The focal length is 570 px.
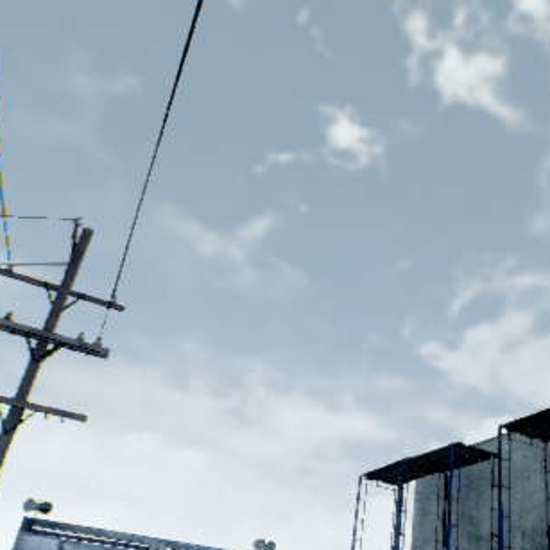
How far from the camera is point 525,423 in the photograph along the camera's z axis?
1500 centimetres

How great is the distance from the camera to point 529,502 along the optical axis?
16.6 meters

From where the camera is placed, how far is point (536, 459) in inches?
671

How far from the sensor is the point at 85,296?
40.5 ft

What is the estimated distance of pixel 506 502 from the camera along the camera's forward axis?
57.8 feet

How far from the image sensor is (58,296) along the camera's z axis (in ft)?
39.3

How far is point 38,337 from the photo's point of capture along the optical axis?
38.3ft
